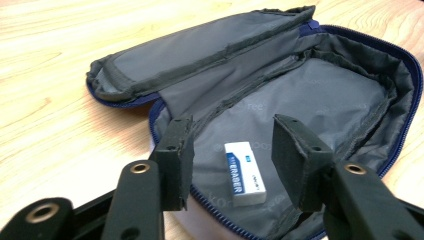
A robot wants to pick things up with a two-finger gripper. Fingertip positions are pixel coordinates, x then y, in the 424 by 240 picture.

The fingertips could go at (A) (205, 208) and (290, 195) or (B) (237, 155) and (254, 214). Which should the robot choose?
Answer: A

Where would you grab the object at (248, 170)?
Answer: [[211, 176], [273, 170]]

